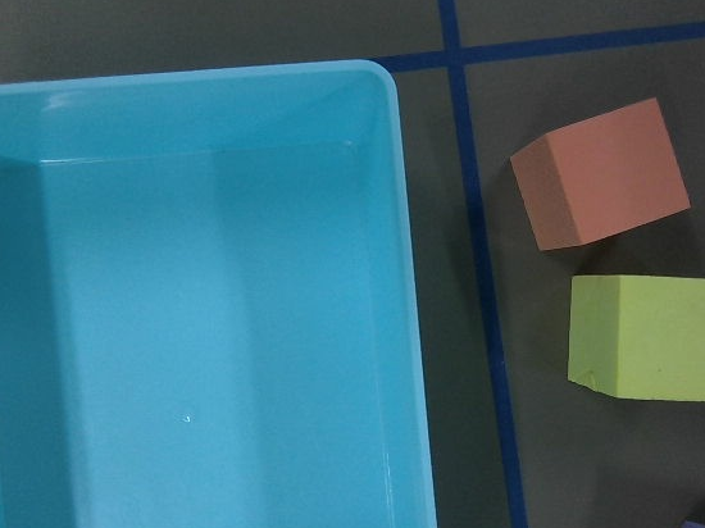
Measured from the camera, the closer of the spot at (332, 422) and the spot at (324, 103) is the spot at (324, 103).
